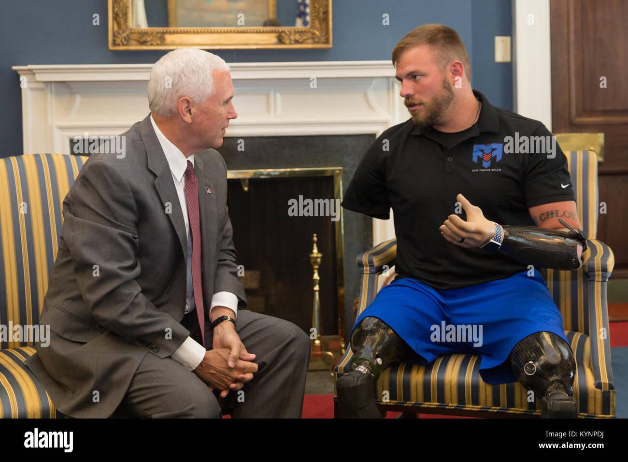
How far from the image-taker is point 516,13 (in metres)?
3.24

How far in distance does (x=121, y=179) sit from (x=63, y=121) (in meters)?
1.68

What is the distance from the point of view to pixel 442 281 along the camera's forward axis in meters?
1.75

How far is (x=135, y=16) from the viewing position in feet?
9.49

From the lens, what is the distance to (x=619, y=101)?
137 inches

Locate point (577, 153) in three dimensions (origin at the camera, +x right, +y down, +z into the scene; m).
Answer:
(0.85, -0.25, 1.99)

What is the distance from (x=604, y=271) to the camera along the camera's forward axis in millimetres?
1659

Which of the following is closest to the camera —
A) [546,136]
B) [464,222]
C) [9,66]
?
[464,222]

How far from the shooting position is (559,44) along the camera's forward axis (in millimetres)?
3352

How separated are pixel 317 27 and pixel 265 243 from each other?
3.51 ft

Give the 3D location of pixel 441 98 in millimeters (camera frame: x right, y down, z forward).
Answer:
(379, -394, 1831)

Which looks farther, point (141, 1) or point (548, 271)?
point (141, 1)

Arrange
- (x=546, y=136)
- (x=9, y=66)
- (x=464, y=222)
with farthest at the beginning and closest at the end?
(x=9, y=66), (x=546, y=136), (x=464, y=222)

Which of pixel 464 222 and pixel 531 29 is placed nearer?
pixel 464 222

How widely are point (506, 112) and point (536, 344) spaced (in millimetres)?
794

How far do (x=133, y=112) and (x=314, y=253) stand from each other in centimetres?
110

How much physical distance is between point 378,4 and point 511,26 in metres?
0.81

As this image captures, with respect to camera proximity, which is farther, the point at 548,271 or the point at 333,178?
the point at 333,178

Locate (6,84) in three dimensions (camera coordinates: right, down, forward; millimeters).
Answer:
(-1450, -690, 2904)

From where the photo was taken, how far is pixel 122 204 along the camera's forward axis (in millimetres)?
1444

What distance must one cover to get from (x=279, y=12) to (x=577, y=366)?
2152 millimetres

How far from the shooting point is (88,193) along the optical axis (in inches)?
57.1

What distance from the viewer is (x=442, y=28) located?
189 cm
